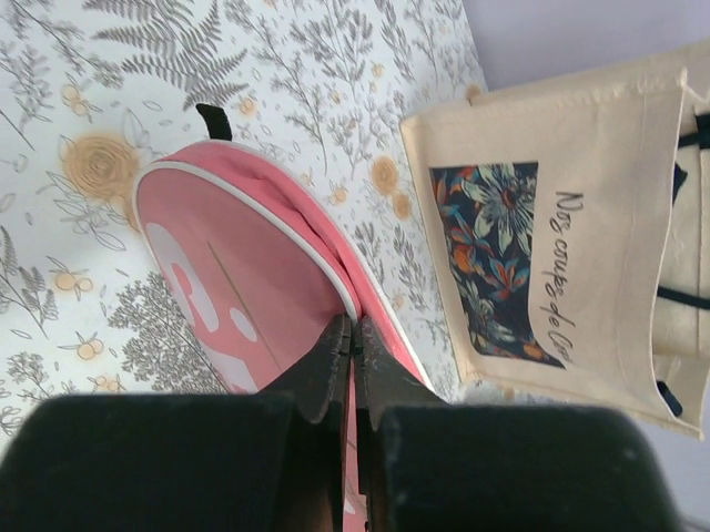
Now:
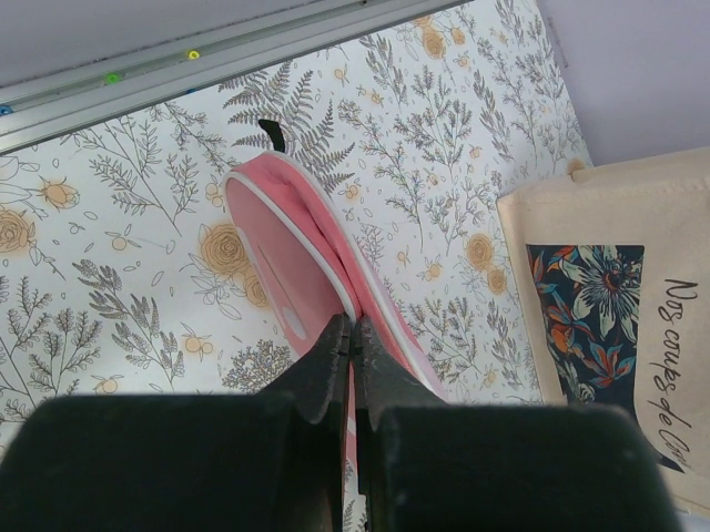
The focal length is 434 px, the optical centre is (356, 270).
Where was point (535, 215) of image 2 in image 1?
[437, 137]
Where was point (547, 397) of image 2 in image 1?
[451, 318]
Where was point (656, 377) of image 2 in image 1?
[547, 284]
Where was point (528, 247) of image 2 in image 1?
[431, 171]
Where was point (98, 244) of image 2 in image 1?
out of view
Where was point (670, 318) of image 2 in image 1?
[560, 229]
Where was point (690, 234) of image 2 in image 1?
[578, 147]
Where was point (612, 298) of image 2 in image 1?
[510, 214]
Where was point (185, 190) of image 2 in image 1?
[33, 91]
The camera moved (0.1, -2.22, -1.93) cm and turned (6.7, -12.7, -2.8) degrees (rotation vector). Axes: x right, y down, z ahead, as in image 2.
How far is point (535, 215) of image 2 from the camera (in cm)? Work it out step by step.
In image 1: (437, 137)
Lens distortion: small
Without the rotation = (437, 137) rotated by (-6.7, 12.7, 2.8) degrees = (544, 190)
Parallax in y = 190 − 215 = -25 px
Pixels from centre = 190 − 270 = -80 px
Depth = (focal length × move down − pixels from centre × move ahead) ÷ parallax = (434 × (-2.22) − (-80) × (-1.93)) ÷ (-25) = (-963.48 − 154.4) ÷ (-25) = -1117.88 ÷ (-25) = 44.7 cm
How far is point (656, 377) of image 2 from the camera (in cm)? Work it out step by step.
In image 1: (547, 284)
Lens distortion: small
Without the rotation = (547, 284) rotated by (-6.7, 12.7, 2.8) degrees = (678, 354)
Parallax in y = 354 − 377 = -23 px
Pixels from centre = 354 − 270 = 84 px
Depth = (focal length × move down − pixels from centre × move ahead) ÷ parallax = (434 × (-2.22) − 84 × (-1.93)) ÷ (-23) = (-963.48 − (-162.12)) ÷ (-23) = -801.36 ÷ (-23) = 34.8 cm
